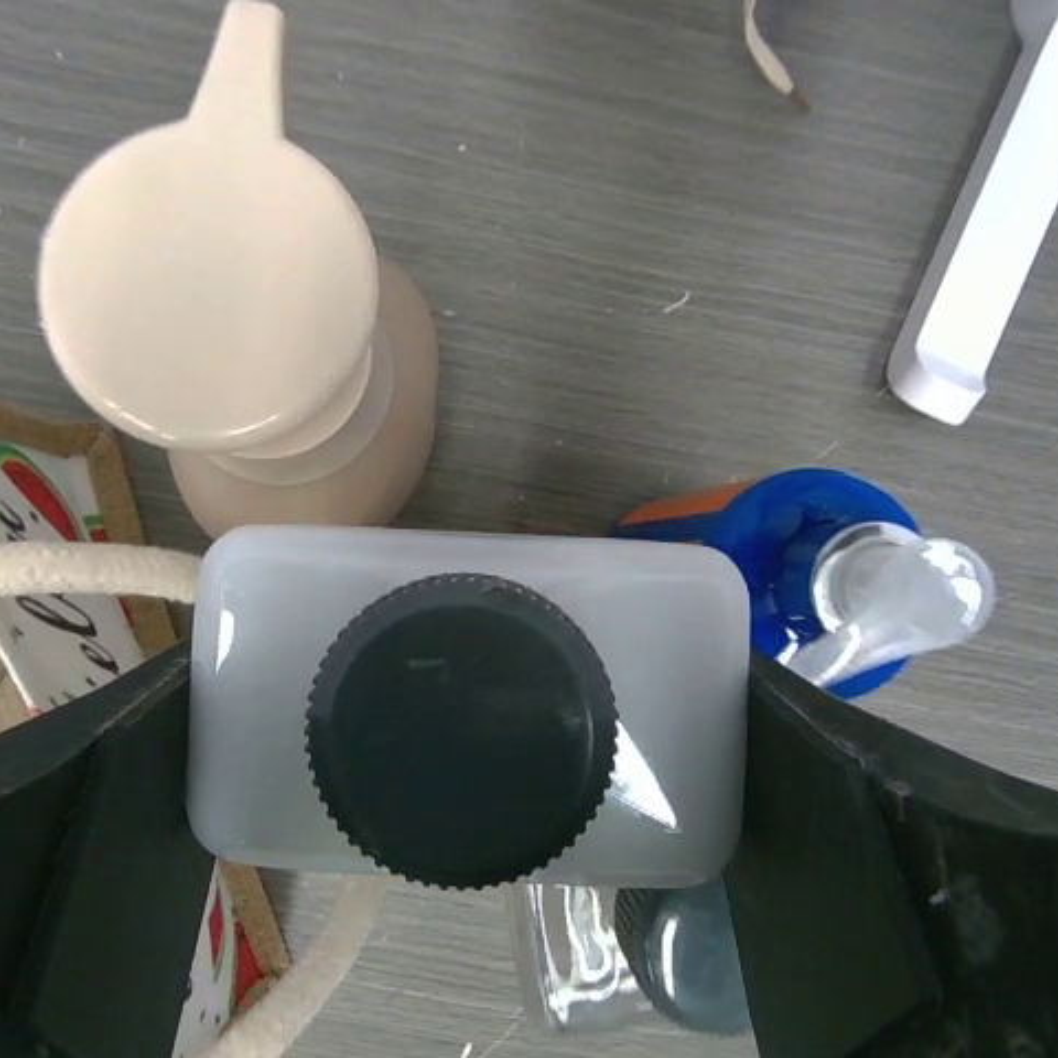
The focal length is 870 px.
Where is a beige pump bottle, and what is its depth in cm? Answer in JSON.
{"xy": [239, 287], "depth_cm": 12.3}
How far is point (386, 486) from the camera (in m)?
0.22
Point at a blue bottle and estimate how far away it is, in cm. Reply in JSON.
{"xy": [823, 585], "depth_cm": 15.9}
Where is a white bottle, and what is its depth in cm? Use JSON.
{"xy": [463, 728], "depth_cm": 9.7}
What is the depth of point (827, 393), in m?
0.34
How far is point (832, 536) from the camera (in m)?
0.17
